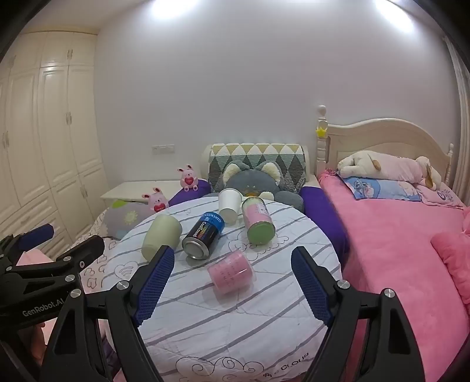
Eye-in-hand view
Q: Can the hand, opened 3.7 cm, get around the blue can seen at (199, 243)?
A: No.
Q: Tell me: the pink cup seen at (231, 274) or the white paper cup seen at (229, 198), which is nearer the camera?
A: The pink cup.
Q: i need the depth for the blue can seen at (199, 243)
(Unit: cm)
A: 35.6 cm.
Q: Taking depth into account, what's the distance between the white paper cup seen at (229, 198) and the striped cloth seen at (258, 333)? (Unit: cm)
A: 36.9 cm.
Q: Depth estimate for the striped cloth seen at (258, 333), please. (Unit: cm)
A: 21.4 cm.
